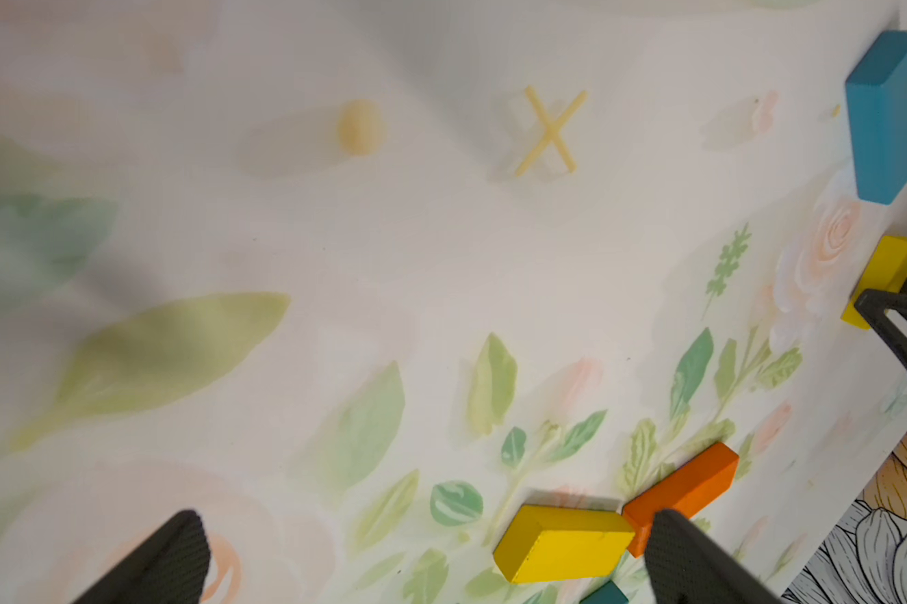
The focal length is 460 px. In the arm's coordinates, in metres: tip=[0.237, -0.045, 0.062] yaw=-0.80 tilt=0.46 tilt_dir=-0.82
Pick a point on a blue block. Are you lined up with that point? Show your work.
Blue block: pixel (882, 87)
Where the gripper would land: (351, 374)
Gap right in the image ≈ 0.251 m
Gap up in the image ≈ 0.064 m
Image right, in the arm's axes = (cos(yaw), sin(yaw)) = (cos(-0.80), sin(-0.80)) = (0.697, -0.717)
Image up, in the arm's axes = (-sin(yaw), cos(yaw)) = (0.717, 0.697)
Move = gap right · image right + gap up · image up = 0.251 · (0.697, -0.717) + 0.064 · (0.717, 0.697) = (0.221, -0.135) m
New position = tip + move = (0.237, -0.045) + (0.221, -0.135) = (0.458, -0.180) m
Distance to move = √(0.221² + (-0.135)²) = 0.259 m
Lined up (within 0.02 m)? 0.259 ≥ 0.02, so no
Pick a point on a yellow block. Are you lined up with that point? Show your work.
Yellow block: pixel (558, 542)
Where the gripper would land: (351, 374)
Gap right in the image ≈ 0.087 m
Gap up in the image ≈ -0.115 m
Image right, in the arm's axes = (cos(yaw), sin(yaw)) = (cos(-0.80), sin(-0.80)) = (0.697, -0.717)
Image up, in the arm's axes = (-sin(yaw), cos(yaw)) = (0.717, 0.697)
Move = gap right · image right + gap up · image up = 0.087 · (0.697, -0.717) + (-0.115) · (0.717, 0.697) = (-0.022, -0.143) m
New position = tip + move = (0.237, -0.045) + (-0.022, -0.143) = (0.215, -0.188) m
Distance to move = √((-0.022)² + (-0.143)²) = 0.145 m
Lined up (within 0.02 m)? 0.145 ≥ 0.02, so no
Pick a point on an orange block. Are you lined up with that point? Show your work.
Orange block: pixel (691, 488)
Where the gripper would land: (351, 374)
Gap right in the image ≈ 0.194 m
Gap up in the image ≈ -0.142 m
Image right, in the arm's axes = (cos(yaw), sin(yaw)) = (cos(-0.80), sin(-0.80)) = (0.697, -0.717)
Image up, in the arm's axes = (-sin(yaw), cos(yaw)) = (0.717, 0.697)
Move = gap right · image right + gap up · image up = 0.194 · (0.697, -0.717) + (-0.142) · (0.717, 0.697) = (0.033, -0.238) m
New position = tip + move = (0.237, -0.045) + (0.033, -0.238) = (0.270, -0.283) m
Distance to move = √(0.033² + (-0.238)²) = 0.240 m
Lined up (within 0.02 m)? 0.240 ≥ 0.02, so no
